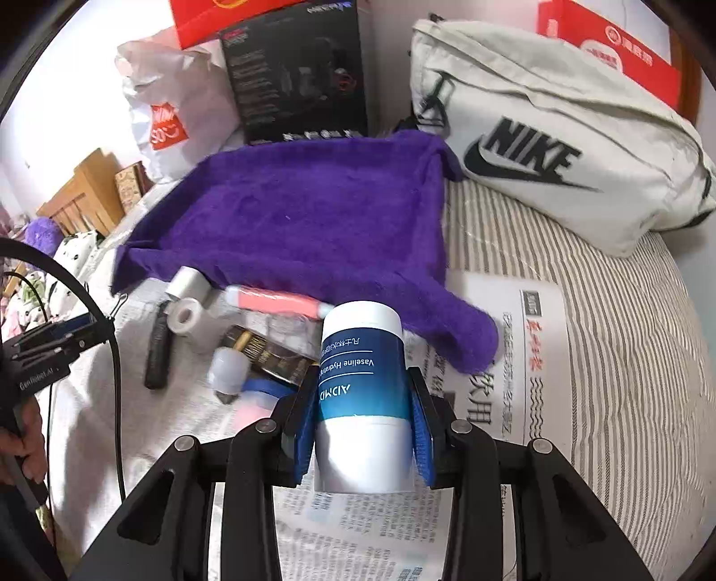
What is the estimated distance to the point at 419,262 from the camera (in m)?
0.154

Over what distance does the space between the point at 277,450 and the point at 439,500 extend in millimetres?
94

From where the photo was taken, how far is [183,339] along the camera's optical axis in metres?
0.184

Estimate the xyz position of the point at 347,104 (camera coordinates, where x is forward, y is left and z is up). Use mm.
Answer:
(304, 22, 274)

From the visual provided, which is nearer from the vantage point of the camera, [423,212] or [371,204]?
[423,212]

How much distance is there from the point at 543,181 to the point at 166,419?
36.9 cm

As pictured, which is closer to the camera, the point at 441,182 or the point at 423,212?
the point at 423,212

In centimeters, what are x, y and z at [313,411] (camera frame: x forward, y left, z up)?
(9.1, 1.8, -3.8)

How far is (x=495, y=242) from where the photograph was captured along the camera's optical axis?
21.6cm

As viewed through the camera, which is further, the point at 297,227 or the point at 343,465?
the point at 297,227

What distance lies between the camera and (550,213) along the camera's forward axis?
219mm

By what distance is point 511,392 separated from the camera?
0.139m

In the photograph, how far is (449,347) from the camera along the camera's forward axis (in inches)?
5.95

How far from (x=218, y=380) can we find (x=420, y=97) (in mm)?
323

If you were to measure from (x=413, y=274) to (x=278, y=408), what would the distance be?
0.322 feet

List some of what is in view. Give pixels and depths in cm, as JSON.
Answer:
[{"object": "black box", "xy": [296, 72], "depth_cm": 26.7}, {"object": "Nike bag", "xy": [537, 148], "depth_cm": 18.1}]

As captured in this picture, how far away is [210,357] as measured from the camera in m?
0.174

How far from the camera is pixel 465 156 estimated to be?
0.243 meters
